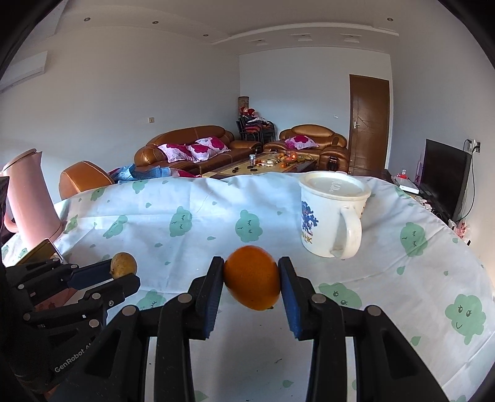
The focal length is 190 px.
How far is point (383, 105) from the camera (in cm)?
270.2
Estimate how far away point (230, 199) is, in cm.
33.5
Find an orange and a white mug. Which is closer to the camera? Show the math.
Orange: pixel (251, 278), depth ~ 10.0 cm
White mug: pixel (334, 198), depth ~ 19.3 cm
Compare the depths: 10.0 < 19.3
Answer: orange
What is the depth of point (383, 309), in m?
0.149
